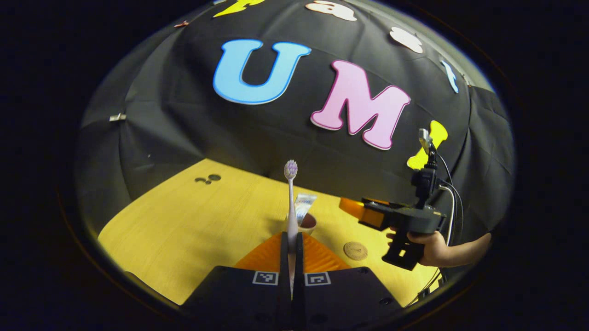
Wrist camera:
Input: Find the depth of the round coaster at (355, 251).
Output: Looks like 35.4 cm.
Input: How far is the yellow desktop at (184, 216) from me, looking through this camera?
Output: I'd say 29.0 cm.
Input: Am I right that the point at (351, 239) is closer to the camera than the cup at (308, 224), or not? Reply YES or NO.
Output: NO.
Input: depth of the point at (386, 72)
Output: 36.1 cm, roughly.
Input: What's the camera's distance to the point at (240, 73)?
Output: Somewhere near 38.7 cm.
Input: Quick one: the point at (274, 103) nearer the lens than the point at (319, 146)? Reply YES or NO.
Output: YES.
